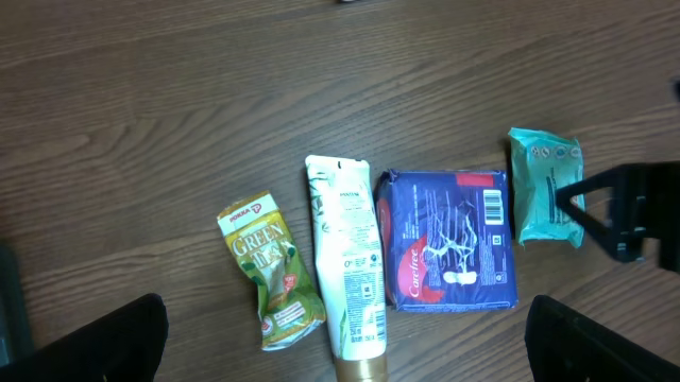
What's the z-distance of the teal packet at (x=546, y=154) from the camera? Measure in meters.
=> 0.367 m
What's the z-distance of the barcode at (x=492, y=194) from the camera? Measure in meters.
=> 0.321 m
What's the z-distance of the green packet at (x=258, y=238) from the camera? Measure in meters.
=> 0.300 m
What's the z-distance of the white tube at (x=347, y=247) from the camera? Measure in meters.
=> 0.318 m
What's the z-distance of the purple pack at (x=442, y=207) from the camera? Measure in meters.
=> 0.313 m
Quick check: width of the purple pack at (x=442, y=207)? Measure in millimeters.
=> 118 mm
